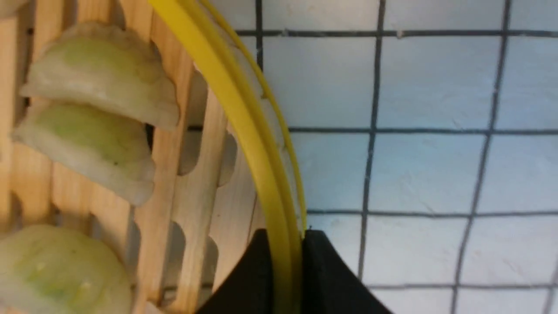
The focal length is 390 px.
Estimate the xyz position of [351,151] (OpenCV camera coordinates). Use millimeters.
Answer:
(30, -4, 167)

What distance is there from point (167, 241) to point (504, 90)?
14.6 centimetres

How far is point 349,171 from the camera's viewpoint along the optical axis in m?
0.170

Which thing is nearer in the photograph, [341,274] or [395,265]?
[341,274]

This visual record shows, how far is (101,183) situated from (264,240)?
0.071 metres

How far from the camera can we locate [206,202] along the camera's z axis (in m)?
0.147

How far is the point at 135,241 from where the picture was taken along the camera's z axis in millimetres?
153

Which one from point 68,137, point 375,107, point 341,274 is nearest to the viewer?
point 341,274

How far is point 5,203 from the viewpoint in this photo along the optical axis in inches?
5.87

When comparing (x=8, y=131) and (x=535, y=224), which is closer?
(x=8, y=131)

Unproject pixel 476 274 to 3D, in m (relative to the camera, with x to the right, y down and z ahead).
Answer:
(0.091, 0.052, 0.184)

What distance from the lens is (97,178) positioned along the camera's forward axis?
14.0 centimetres

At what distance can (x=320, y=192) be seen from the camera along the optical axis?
0.173 meters

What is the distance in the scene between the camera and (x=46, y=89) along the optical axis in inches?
5.43

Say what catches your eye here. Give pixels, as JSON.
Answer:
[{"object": "steamer", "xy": [250, 139]}]

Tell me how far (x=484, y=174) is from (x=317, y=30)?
0.094m

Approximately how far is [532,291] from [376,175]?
3.82 inches

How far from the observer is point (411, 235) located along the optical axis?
0.585 ft
